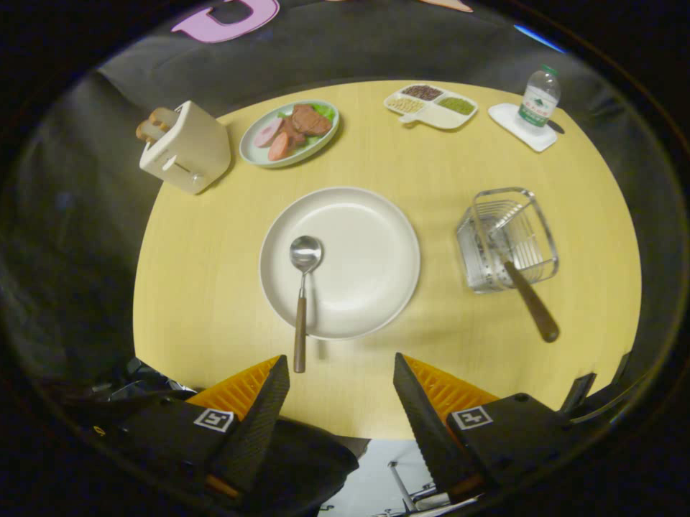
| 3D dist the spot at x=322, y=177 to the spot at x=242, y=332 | 30.1 cm |
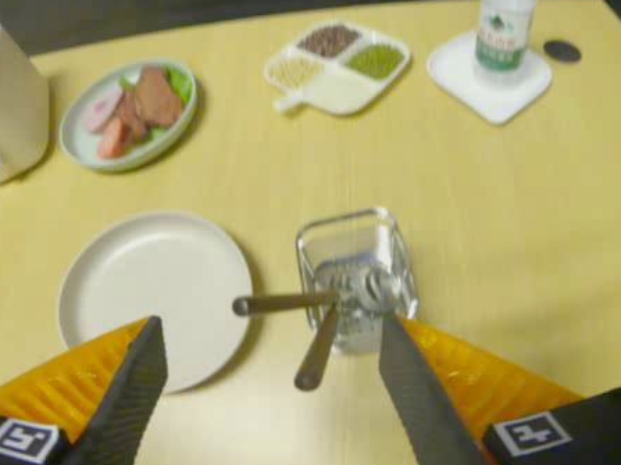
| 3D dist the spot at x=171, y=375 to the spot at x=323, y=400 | 13.3 cm |
